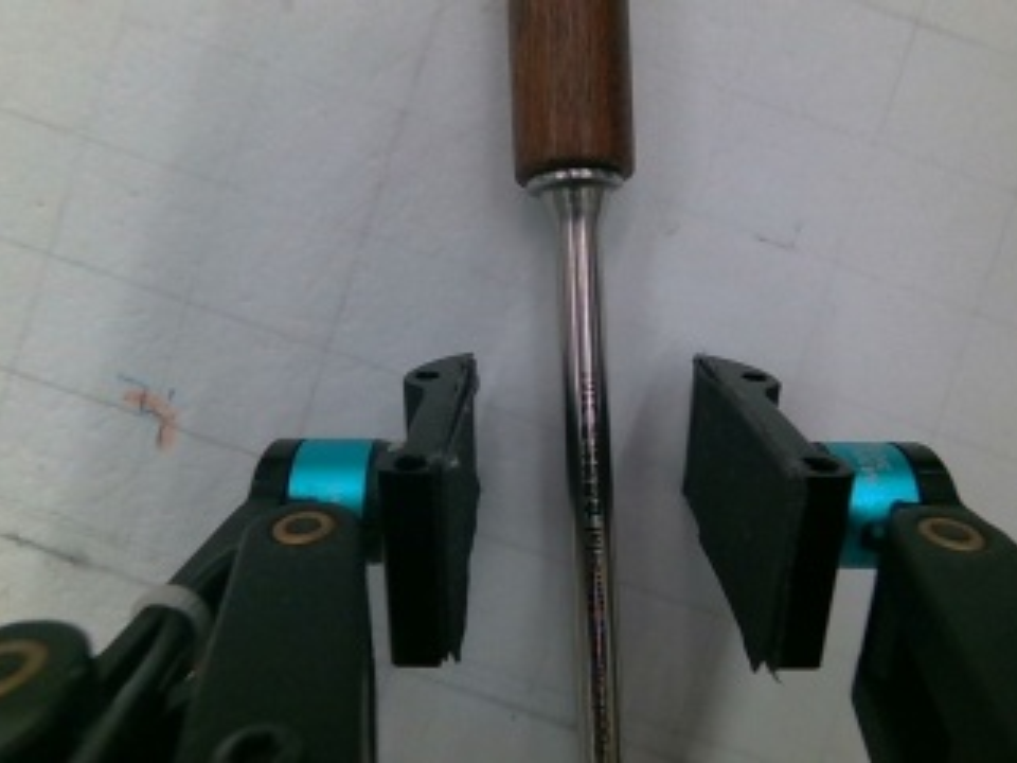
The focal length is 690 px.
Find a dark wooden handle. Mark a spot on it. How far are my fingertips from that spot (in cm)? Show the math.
Where the fingertips would meet: pixel (576, 426), depth ≈ 11.4 cm
Dark wooden handle: pixel (567, 33), depth ≈ 9.4 cm
Forward = object depth - fingertip depth = 9.4 - 11.4 = -2.0 cm
Right of the fingertips ≈ -0.3 cm
Down from the fingertips ≈ -5.5 cm
Total distance = √(forward² + right² + down²) = √((-2.0)² + (-0.3)² + (-5.5)²) = 5.9 cm
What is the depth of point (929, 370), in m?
0.108
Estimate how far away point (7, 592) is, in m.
0.110
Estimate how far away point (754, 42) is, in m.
0.107
